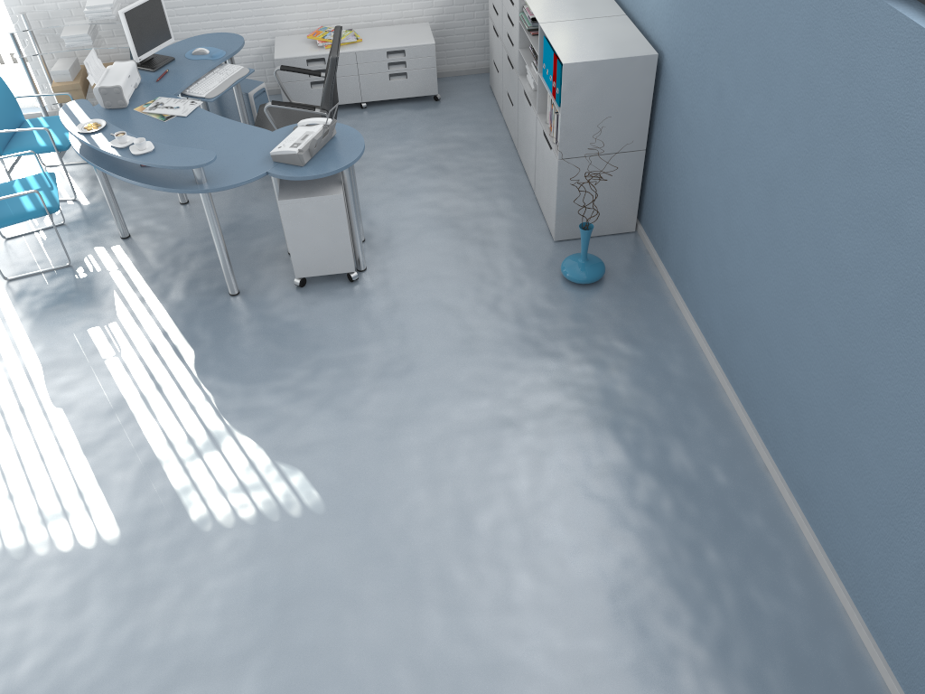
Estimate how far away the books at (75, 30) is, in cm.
591.5
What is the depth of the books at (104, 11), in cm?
586.5
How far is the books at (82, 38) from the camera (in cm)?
597.3
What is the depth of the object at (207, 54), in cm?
547.6
